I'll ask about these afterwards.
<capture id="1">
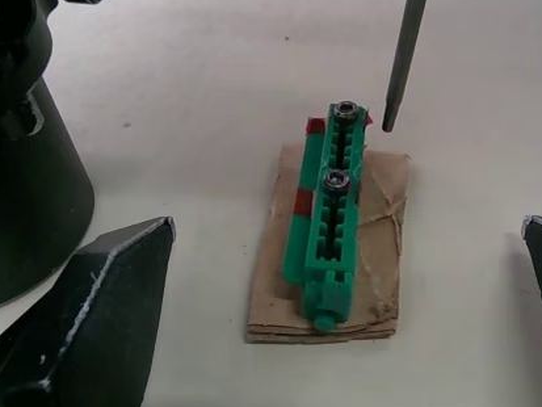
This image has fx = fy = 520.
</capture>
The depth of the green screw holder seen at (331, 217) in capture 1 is 10 centimeters.
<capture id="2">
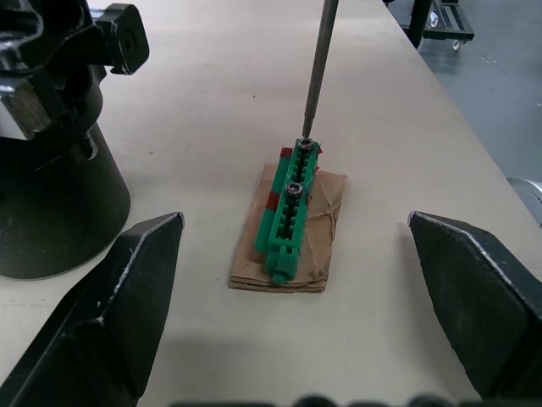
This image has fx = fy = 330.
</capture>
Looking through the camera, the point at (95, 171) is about 9 centimeters away.
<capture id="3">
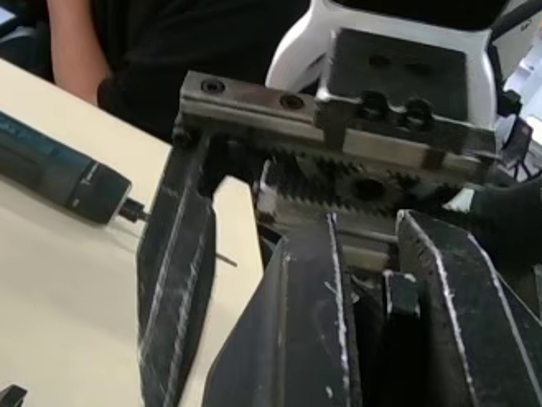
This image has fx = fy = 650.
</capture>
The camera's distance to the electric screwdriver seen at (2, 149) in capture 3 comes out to 46 centimeters.
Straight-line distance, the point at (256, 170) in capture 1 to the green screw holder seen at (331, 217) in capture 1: 3 centimeters.
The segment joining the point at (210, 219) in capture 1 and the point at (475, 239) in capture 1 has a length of 6 centimeters.
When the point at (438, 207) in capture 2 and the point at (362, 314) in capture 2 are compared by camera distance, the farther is the point at (438, 207) in capture 2.
